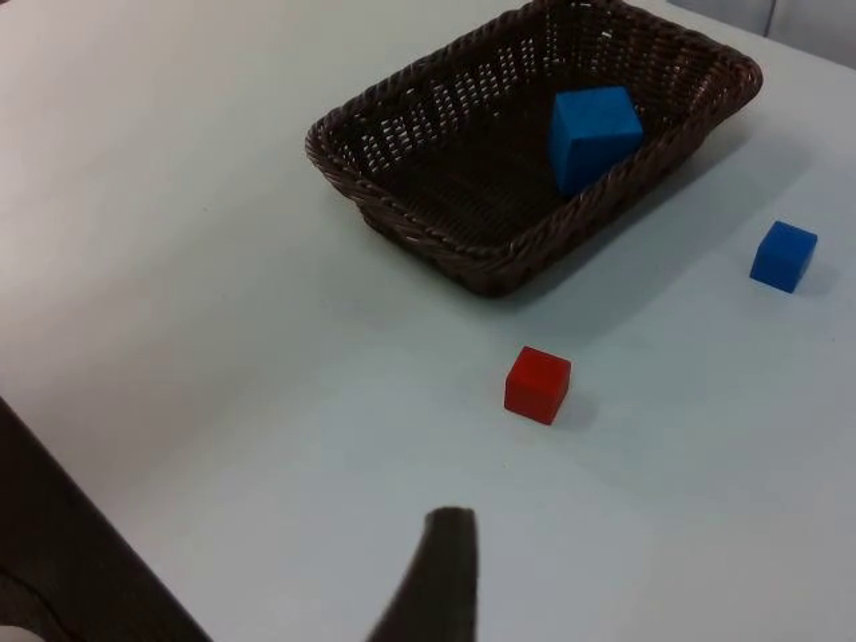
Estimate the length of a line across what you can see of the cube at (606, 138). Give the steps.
Real span ≈ 6.8 cm
Edges: (549, 146), (642, 134)
Span in pixels = sqrt((642 - 549)^2 + (146 - 134)^2) = 94 px
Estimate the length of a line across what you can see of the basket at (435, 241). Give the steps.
Real span ≈ 28.0 cm
Edges: (377, 231), (681, 26)
Span in pixels = sqrt((681 - 377)^2 + (231 - 26)^2) = 367 px
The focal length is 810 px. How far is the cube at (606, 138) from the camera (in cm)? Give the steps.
Depth = focal length * real span / span in pixels = 810 * 6.8 / 94 = 58.6 cm
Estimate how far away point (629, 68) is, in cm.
65.5
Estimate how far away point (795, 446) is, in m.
0.458
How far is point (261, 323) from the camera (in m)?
0.536
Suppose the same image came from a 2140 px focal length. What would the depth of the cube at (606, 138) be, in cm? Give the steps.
Depth = focal length * real span / span in pixels = 2140 * 6.8 / 94 = 154.8 cm
